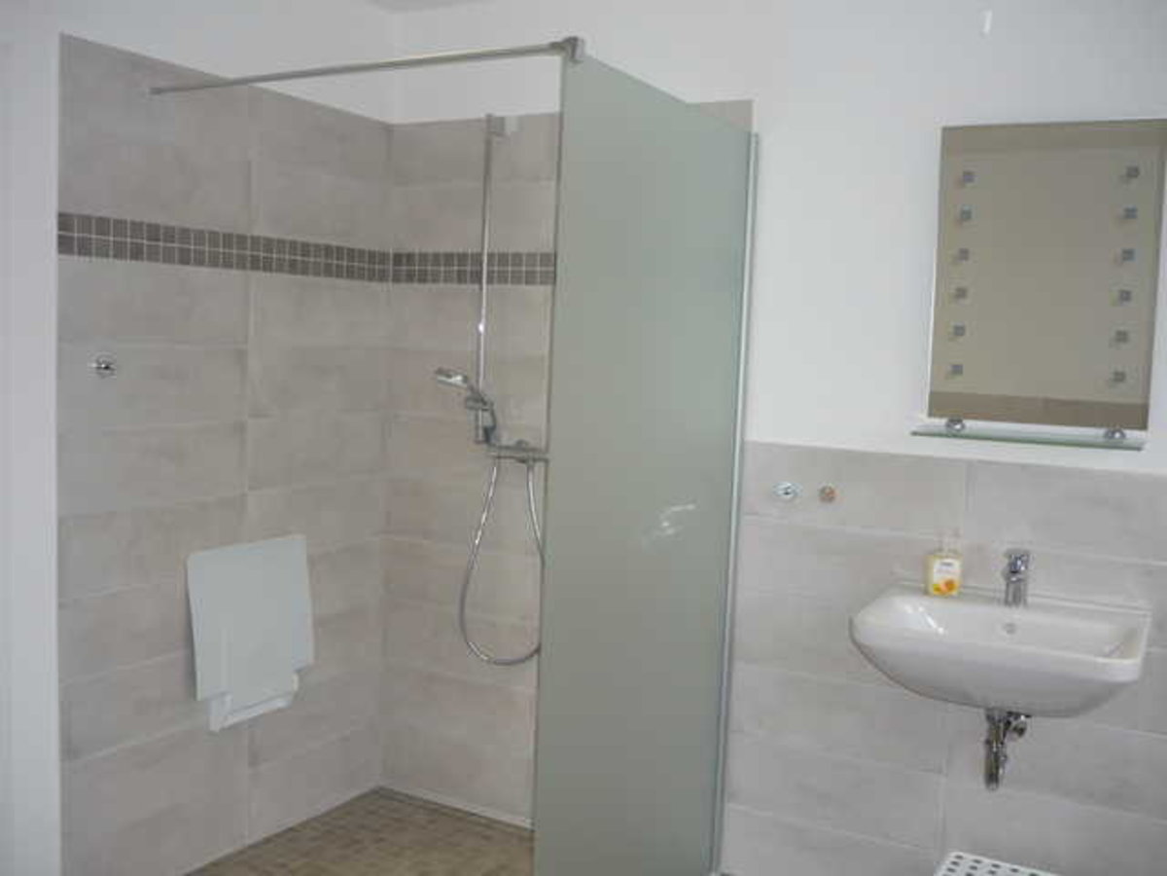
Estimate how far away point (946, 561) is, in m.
2.629
